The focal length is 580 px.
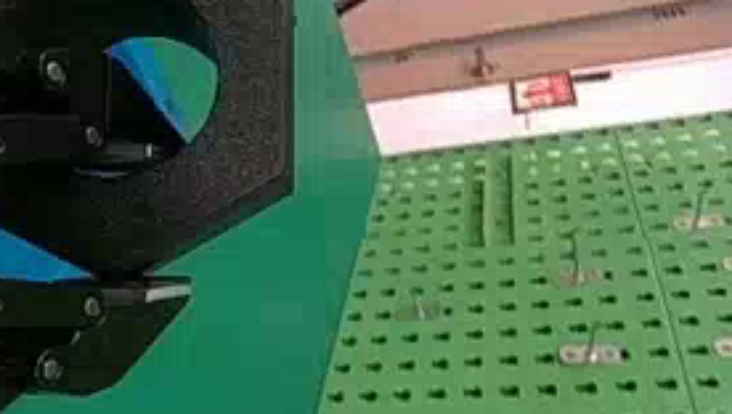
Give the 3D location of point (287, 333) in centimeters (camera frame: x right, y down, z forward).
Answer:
(-10.1, 16.5, 75.8)

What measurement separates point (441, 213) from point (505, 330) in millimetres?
309

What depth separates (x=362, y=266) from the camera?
3.353 feet

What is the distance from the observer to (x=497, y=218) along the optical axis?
102.1 cm

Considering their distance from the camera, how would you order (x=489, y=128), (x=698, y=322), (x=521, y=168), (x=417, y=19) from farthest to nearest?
(x=417, y=19), (x=489, y=128), (x=521, y=168), (x=698, y=322)

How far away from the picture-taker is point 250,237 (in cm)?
69.8

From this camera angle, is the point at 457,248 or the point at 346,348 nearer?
the point at 346,348

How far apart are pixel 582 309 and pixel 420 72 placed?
1175 millimetres

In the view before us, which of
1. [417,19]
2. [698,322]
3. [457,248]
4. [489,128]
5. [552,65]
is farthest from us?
[417,19]

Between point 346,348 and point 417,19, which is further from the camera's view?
point 417,19

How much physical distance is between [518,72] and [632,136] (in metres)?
0.615

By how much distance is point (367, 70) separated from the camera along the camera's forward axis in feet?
6.432

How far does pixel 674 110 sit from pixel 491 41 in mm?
726

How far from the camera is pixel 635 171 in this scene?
1.013 m

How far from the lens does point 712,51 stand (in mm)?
1449

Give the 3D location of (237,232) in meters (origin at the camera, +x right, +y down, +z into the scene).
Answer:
(-0.146, 0.029, 0.675)

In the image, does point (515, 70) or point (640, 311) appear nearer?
point (640, 311)

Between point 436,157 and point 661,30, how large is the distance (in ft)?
3.035

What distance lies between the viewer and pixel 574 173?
1058mm

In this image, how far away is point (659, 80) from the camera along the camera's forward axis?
1416 mm

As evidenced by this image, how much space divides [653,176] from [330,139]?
0.579m

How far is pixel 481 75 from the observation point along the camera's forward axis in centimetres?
170.2

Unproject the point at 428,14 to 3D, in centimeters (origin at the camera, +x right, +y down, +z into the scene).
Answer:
(23.8, -72.7, 216.9)
